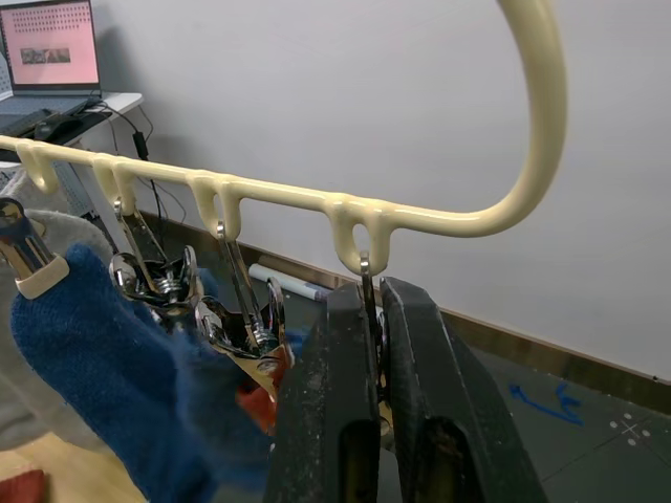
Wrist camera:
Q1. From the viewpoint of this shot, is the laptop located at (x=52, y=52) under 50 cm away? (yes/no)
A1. no

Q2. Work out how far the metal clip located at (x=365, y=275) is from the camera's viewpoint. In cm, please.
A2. approximately 9.8 cm

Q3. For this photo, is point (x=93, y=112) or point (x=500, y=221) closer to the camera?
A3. point (x=500, y=221)

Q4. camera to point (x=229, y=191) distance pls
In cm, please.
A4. approximately 10.9 cm

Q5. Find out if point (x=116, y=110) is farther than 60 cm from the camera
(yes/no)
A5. yes

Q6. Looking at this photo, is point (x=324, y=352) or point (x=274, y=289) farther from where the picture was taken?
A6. point (x=274, y=289)

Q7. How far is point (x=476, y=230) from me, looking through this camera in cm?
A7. approximately 8.8 cm

